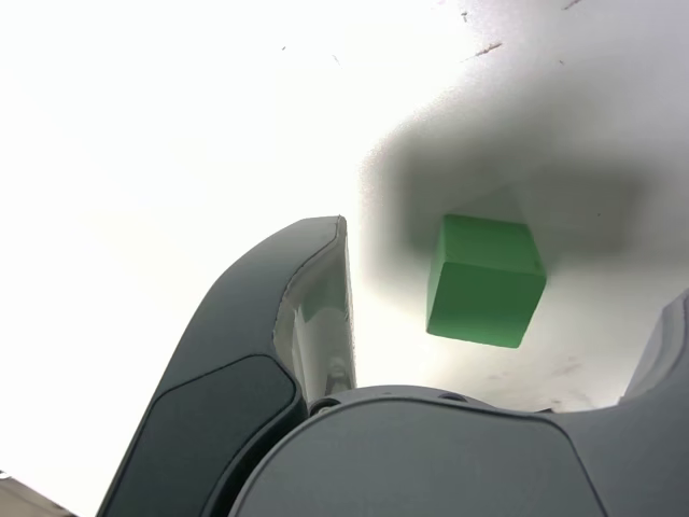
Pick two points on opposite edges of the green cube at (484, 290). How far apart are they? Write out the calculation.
Real size ≈ 5.6 cm
Endpoints: (476, 343), (497, 219)
Size in pixels = √((497 - 476)² + (343 - 219)²) = 126 px
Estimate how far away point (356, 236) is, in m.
0.21
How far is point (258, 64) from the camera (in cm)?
17.3
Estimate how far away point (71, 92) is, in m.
0.20
